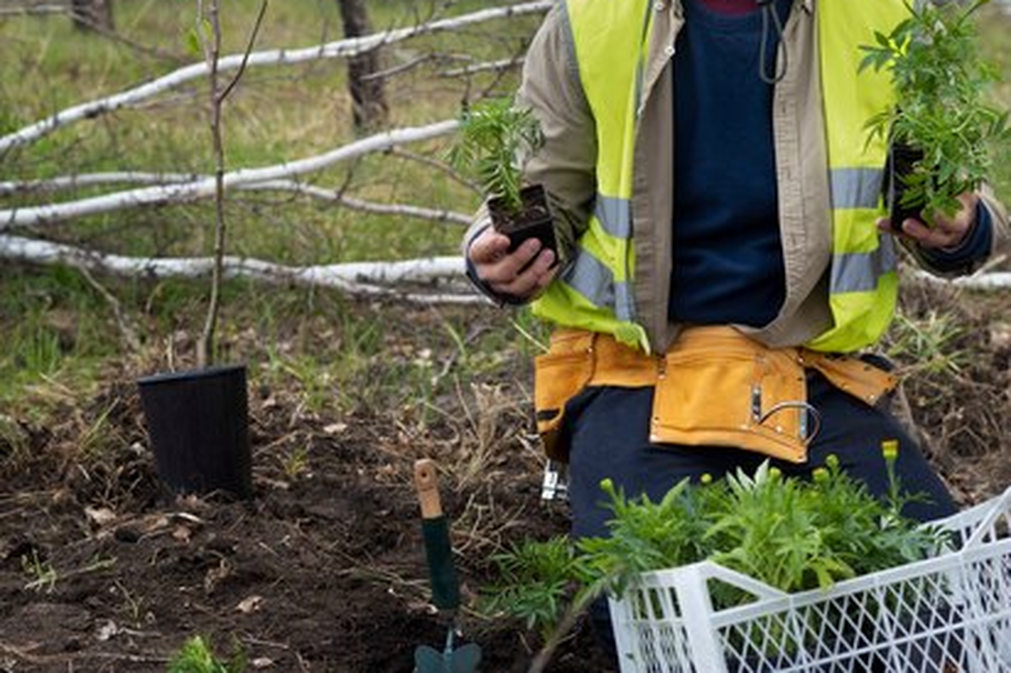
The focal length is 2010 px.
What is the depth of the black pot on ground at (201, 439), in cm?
438.3
